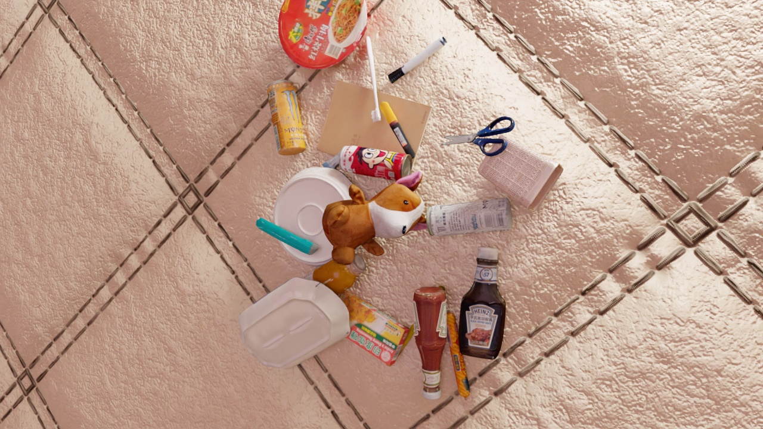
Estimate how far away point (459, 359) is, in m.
0.992
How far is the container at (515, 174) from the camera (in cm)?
93.6
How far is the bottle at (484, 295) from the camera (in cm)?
97.6
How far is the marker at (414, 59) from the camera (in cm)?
104.0
